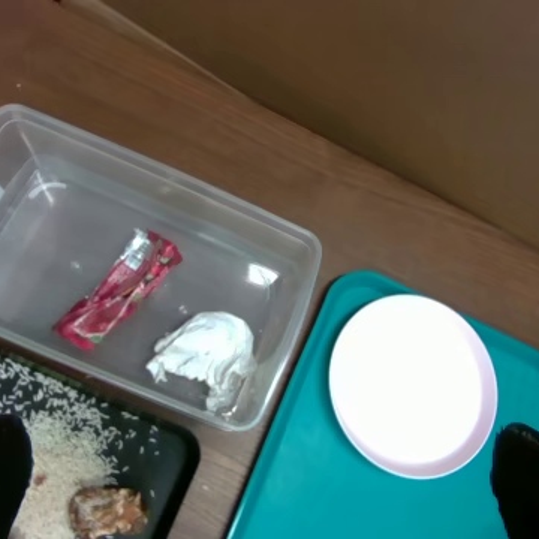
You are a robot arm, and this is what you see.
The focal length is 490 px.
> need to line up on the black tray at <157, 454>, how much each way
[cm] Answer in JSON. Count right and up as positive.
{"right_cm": -10.1, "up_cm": -28.7}
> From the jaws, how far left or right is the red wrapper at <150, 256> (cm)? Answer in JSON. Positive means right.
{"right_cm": -11.2}
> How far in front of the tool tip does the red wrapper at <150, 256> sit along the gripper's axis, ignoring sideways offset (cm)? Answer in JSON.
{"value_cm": 36.5}
